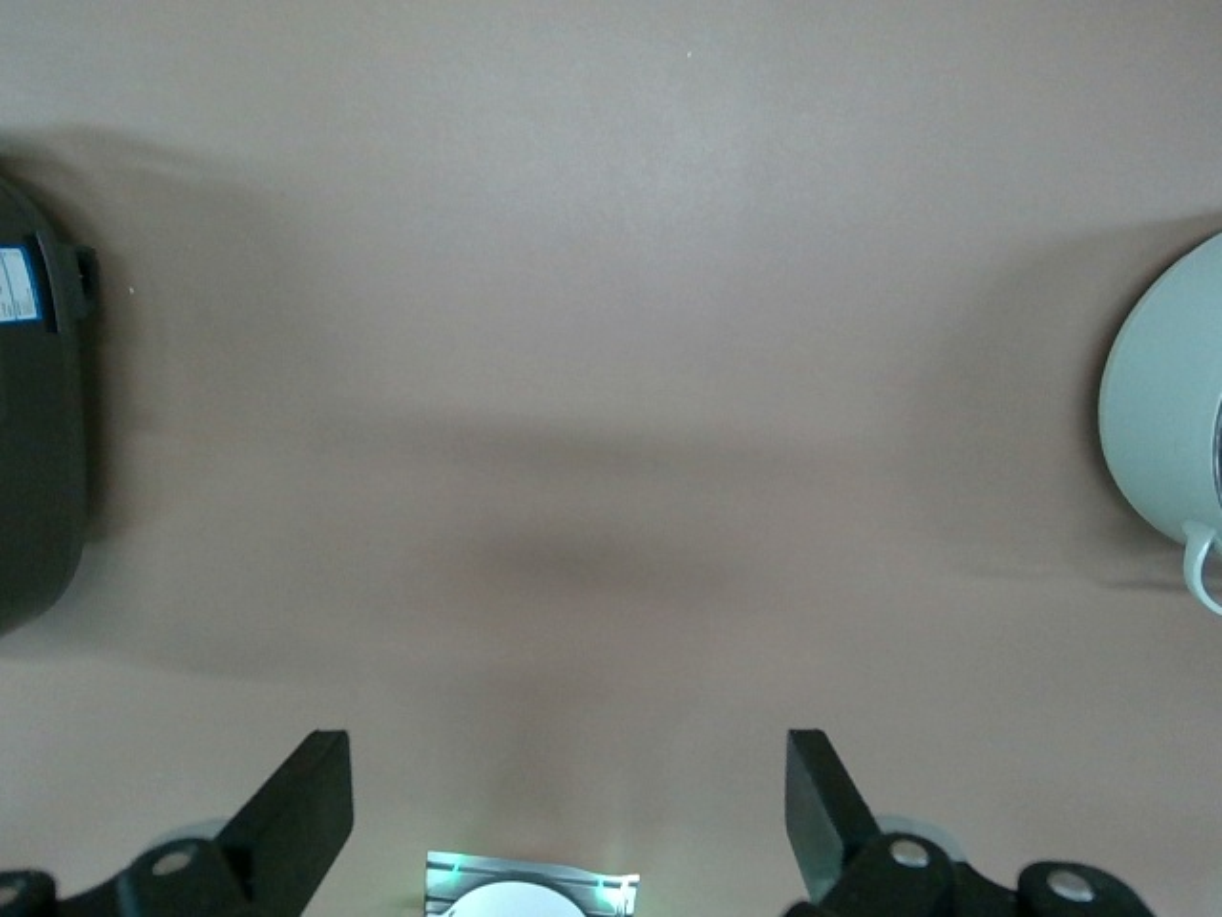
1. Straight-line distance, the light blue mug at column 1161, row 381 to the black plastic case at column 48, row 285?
~28.8 inches
